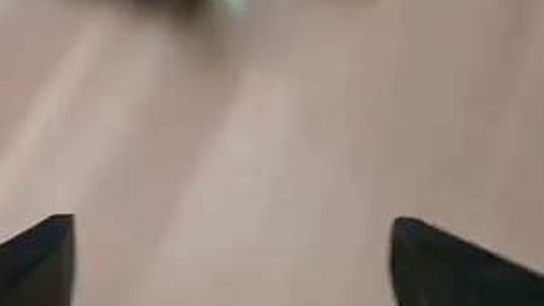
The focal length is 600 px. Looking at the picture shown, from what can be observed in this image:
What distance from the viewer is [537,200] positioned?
1.128ft

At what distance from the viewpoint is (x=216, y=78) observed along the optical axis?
32.5 cm

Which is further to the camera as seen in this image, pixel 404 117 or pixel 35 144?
pixel 404 117

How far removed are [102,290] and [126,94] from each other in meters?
0.102

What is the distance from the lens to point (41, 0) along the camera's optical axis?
12.56 inches

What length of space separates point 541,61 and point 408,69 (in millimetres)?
83

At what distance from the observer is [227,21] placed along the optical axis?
1.103 feet

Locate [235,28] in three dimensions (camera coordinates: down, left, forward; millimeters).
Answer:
(-70, 22, 336)

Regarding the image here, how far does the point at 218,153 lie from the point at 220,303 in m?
0.076

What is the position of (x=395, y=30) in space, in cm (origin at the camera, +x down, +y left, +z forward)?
(-7.1, -7.0, 35.9)

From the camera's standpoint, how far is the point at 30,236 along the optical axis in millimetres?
91

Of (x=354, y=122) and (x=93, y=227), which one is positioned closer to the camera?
(x=93, y=227)

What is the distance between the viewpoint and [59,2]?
1.053 feet

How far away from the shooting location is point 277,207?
0.312 m

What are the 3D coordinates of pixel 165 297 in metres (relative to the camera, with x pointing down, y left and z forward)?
(0.071, 0.053, 0.288)

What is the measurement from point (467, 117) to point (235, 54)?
13.4 cm

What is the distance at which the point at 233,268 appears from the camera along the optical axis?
29.9 centimetres

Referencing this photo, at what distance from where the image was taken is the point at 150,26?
0.326 m

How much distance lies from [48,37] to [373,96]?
182 mm

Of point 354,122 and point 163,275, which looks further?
point 354,122

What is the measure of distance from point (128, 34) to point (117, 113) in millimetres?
47
